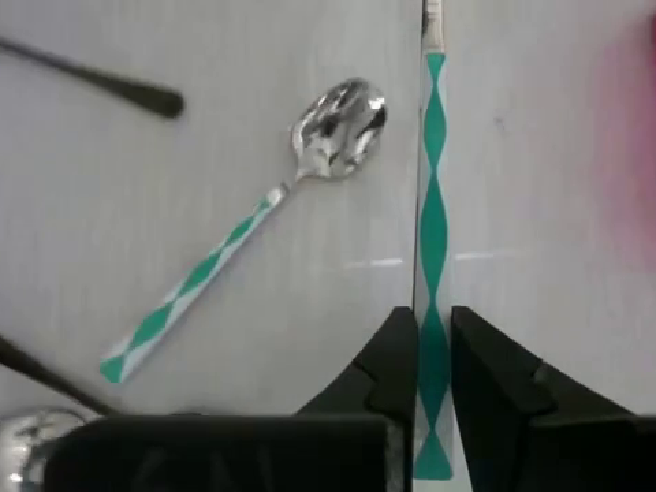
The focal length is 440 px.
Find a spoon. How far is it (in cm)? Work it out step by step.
Position in the image: (336, 130)
Edge pixels: (114, 382), (377, 89)
Size in the image = √((377 − 114)² + (382 − 89)²) = 394 px
Physical size ≈ 21.5 cm
Distance from the camera = focal length × physical size / size in the image = 440 × 21.5 / 394 = 24.0 cm
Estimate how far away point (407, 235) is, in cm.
25.2
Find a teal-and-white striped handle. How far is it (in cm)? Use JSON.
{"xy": [125, 357], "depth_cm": 22.5}
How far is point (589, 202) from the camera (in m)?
0.267
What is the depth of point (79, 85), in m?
0.246
